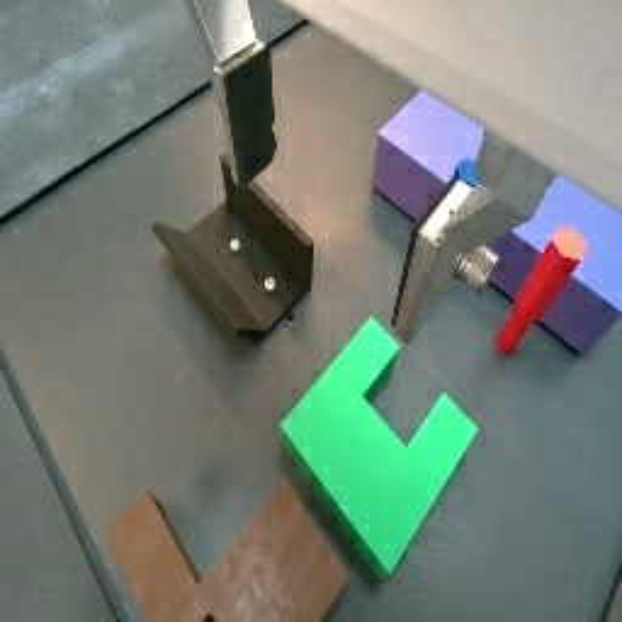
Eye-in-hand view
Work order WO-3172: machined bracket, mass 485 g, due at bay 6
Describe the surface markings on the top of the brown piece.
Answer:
Pale smudges or scuffs
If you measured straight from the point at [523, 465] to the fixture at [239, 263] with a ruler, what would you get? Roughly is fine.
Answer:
about 268 mm
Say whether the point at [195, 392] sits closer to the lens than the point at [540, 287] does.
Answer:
no
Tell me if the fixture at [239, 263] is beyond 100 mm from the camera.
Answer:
yes
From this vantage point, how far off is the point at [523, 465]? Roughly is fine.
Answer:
about 285 mm
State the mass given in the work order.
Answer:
485 g
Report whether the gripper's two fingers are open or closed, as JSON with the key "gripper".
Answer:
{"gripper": "open"}
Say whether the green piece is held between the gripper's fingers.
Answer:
No, it isn't.
